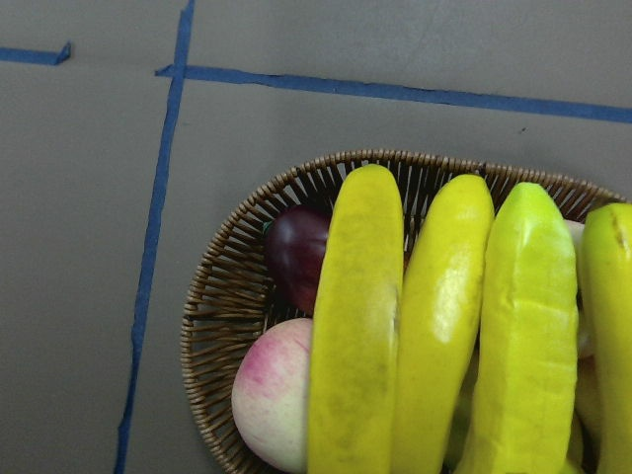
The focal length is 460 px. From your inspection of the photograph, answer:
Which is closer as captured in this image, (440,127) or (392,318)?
(392,318)

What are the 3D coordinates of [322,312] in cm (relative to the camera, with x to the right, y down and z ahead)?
(0.2, 3.4, 20.3)

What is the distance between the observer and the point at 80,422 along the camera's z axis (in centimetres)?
32.3

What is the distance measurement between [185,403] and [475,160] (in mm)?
259

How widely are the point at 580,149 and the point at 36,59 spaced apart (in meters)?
0.391

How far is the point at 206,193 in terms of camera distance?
32.2 cm

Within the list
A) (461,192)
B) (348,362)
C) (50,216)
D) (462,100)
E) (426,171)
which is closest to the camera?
(348,362)

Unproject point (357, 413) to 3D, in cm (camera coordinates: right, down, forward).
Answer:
(1.7, 7.6, 19.5)

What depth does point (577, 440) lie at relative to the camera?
216mm

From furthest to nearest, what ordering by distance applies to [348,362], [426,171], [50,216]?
1. [50,216]
2. [426,171]
3. [348,362]

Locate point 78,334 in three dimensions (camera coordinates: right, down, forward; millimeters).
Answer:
(-171, 71, 326)

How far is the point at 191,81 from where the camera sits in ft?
1.070

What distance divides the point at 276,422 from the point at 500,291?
123mm

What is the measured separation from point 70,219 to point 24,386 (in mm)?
125

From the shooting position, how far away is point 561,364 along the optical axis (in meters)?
0.190

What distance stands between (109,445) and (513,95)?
0.369 metres

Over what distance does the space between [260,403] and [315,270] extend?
0.243 feet

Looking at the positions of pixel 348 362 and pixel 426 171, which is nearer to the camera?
pixel 348 362

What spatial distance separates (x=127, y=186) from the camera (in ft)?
1.073

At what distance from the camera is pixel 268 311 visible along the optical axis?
0.999ft

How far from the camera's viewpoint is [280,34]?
322mm

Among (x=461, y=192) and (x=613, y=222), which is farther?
(x=461, y=192)

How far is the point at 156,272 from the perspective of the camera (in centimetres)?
32.3
